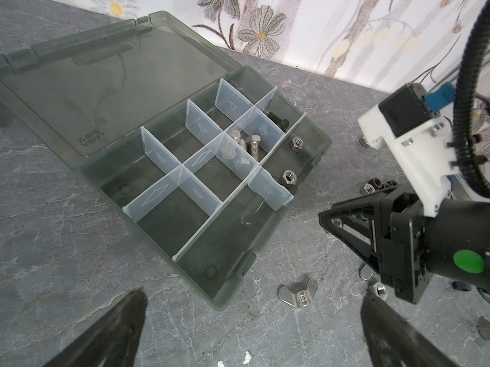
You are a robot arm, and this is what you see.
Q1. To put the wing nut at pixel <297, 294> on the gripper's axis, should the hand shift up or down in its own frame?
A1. Go down.

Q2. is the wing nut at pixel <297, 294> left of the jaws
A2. No

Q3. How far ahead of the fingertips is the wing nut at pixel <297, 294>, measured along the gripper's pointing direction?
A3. It's 121 mm.

